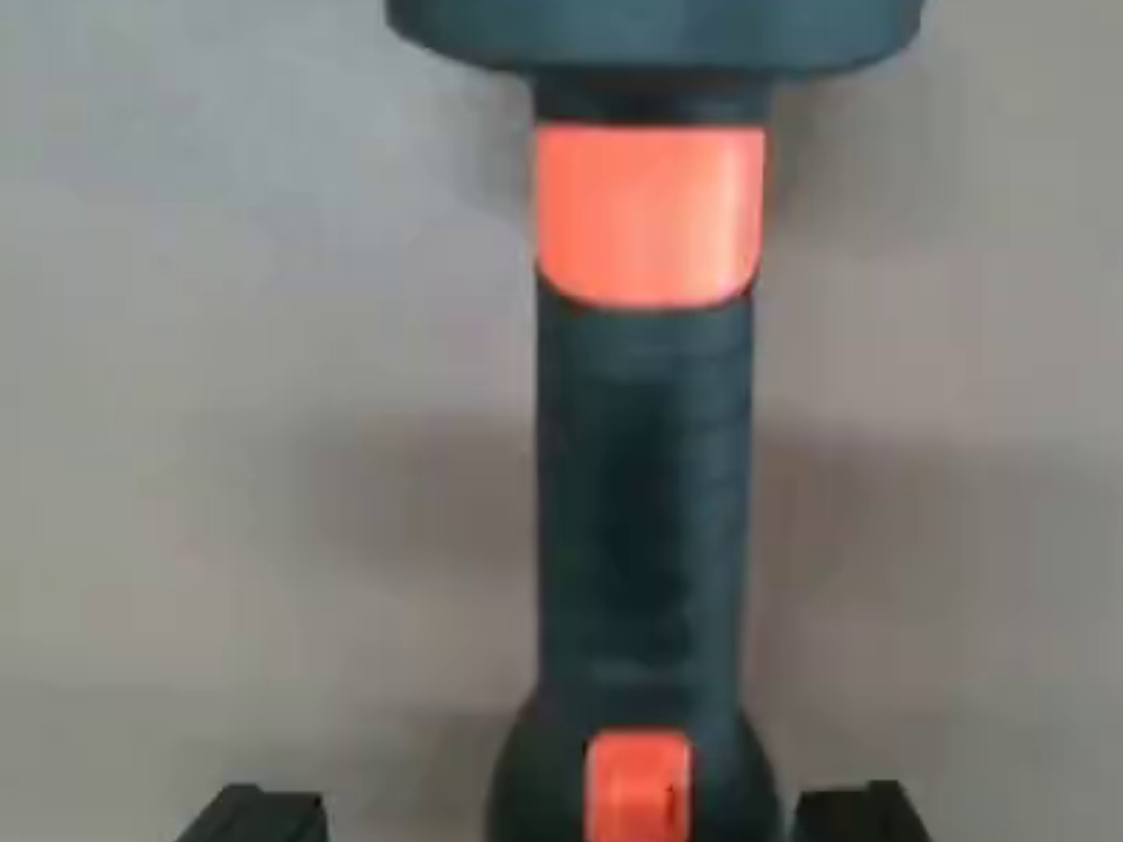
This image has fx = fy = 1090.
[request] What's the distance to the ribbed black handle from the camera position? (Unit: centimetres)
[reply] 14.8 cm
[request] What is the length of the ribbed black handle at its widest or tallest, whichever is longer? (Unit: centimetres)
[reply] 5.4 cm
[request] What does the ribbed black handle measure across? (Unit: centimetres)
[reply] 3.0 cm
